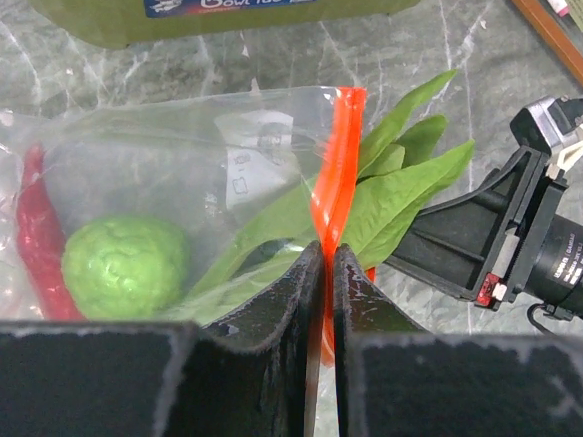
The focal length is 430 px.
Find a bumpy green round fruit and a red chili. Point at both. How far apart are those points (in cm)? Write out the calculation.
Bumpy green round fruit: pixel (125, 257), depth ≈ 27.0 cm
Red chili: pixel (40, 229), depth ≈ 29.2 cm
Difference in the image plane ≈ 7.2 cm
Depth difference = 29.2 − 27.0 = 2.2 cm
Straight-line distance = √(difference in the image plane² + depth difference²) = √(7.2² + 2.2²) = 7.5 cm
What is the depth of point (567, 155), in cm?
28.7
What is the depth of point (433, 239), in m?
0.27
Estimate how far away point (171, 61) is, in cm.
34.5
